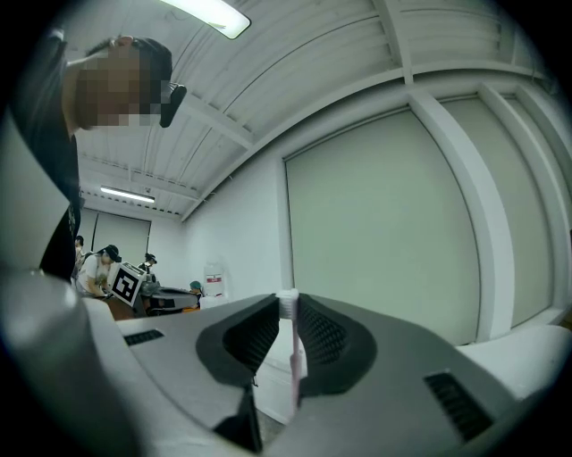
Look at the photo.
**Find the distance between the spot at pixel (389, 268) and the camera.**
826mm

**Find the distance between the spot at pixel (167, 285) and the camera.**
3006mm

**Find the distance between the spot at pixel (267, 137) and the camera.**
1444mm

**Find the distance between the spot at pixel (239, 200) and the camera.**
1832mm

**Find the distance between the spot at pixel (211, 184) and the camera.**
2245mm

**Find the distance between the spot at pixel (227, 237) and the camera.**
1878mm

